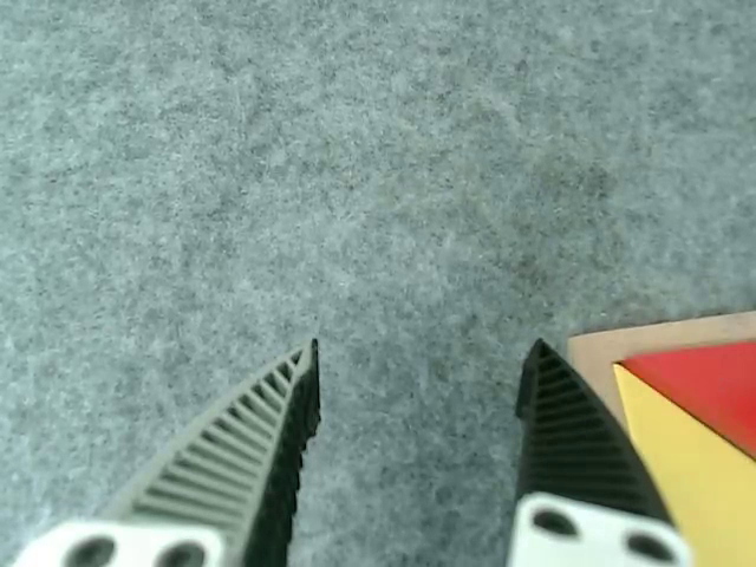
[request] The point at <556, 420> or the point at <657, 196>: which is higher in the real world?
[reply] the point at <556, 420>
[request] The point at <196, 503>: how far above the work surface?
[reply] 0.080 m
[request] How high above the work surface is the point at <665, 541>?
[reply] 0.088 m
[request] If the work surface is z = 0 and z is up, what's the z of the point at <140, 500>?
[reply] 0.081 m
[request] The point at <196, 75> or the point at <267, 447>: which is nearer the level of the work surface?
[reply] the point at <196, 75>
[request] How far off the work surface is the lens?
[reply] 0.165 m
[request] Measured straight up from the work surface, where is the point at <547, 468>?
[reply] 0.074 m
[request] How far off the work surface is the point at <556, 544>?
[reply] 0.089 m
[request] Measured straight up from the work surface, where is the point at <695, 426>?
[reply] 0.016 m
